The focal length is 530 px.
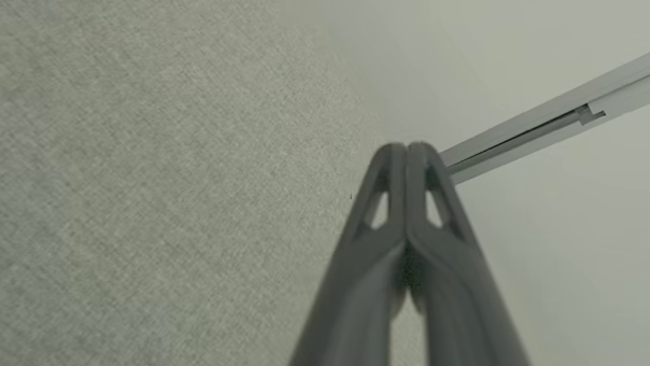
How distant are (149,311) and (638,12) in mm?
649

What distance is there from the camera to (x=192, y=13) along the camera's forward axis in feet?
0.948

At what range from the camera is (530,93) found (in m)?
0.695

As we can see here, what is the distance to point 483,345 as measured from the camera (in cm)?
6.3

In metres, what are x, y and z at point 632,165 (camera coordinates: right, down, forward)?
(0.444, -0.022, 0.706)

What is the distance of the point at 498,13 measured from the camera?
64.9 centimetres

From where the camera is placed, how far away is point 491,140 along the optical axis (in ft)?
2.483

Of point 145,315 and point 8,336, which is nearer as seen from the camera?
point 8,336

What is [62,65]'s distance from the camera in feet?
0.709

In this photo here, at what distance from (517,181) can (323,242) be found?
573mm

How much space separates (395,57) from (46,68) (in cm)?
57.1

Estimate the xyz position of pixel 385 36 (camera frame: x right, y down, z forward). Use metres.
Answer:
(0.083, -0.203, 0.715)

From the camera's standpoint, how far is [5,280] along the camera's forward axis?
0.576 ft

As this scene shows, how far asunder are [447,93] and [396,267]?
27.08 inches

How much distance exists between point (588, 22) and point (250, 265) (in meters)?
0.574

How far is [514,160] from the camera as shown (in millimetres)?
763

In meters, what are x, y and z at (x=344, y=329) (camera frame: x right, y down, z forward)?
(0.003, 0.019, 0.070)

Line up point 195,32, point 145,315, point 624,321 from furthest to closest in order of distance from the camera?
point 624,321 > point 195,32 > point 145,315

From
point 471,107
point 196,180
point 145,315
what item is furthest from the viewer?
point 471,107

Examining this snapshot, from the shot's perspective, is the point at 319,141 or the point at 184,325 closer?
the point at 184,325

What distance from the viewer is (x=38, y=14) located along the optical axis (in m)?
0.216

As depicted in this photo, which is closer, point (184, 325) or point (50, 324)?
point (50, 324)

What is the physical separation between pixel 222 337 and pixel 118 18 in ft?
0.477
